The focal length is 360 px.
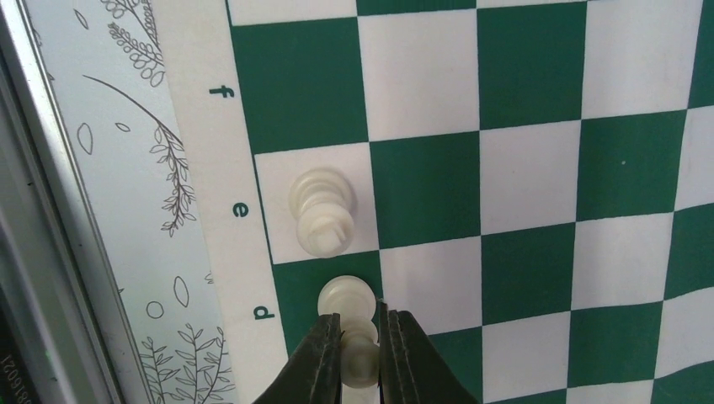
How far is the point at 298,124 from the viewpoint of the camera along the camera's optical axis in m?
0.112

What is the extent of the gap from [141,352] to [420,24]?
0.470 ft

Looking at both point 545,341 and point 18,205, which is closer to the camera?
point 18,205

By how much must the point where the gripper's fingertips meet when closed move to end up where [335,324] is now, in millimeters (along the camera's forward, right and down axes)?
(-13, -7, -7)

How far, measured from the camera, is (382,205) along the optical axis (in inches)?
4.79

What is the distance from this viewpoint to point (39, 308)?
0.380ft

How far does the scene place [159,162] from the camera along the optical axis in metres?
0.110

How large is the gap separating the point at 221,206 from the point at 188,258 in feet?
0.071

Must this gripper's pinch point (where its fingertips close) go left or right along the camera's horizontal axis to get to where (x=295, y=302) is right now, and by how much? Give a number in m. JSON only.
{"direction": "left", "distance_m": 0.024}

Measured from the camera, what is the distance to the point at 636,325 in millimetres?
146

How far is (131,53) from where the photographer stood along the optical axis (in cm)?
10.2

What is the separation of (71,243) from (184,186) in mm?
52

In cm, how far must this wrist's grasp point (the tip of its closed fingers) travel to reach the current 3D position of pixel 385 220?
4.0

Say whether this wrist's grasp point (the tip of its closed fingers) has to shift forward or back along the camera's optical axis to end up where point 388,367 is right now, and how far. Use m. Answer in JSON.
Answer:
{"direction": "back", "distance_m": 0.031}

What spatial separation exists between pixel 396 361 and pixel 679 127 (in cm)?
13.7

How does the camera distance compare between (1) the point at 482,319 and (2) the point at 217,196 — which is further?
(1) the point at 482,319

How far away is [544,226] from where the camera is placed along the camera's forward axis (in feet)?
0.430

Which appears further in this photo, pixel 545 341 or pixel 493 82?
pixel 545 341

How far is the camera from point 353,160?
0.117m

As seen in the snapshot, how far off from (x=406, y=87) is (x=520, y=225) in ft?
0.210

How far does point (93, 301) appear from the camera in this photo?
13.1cm

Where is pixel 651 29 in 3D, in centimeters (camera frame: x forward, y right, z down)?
(11.8, 9.7, -5.8)

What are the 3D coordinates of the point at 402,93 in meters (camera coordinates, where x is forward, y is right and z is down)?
(0.113, 0.014, -0.035)

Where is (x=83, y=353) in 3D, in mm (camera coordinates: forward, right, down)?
(132, -101, 55)

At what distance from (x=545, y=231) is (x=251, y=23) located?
12.0 centimetres
